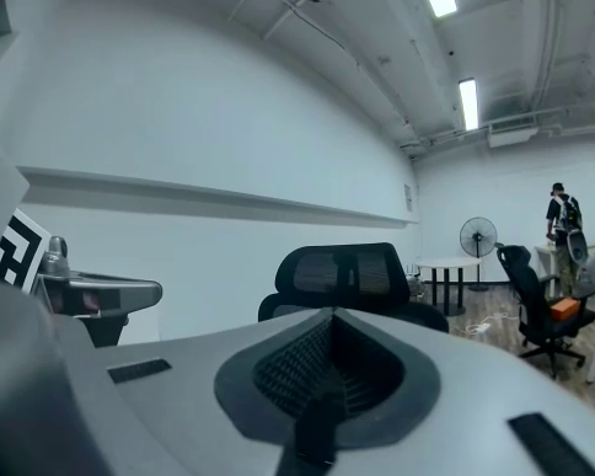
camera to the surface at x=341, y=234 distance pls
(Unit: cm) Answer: approximately 194.5 cm
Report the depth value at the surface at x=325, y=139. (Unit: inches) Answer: approximately 65.9 in
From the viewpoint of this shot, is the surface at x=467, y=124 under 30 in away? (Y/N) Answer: N
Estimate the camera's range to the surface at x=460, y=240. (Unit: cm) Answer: approximately 261.4 cm
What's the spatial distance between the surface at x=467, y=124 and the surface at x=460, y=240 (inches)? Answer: approximately 80.7 in
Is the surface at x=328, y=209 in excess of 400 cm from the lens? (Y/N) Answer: N
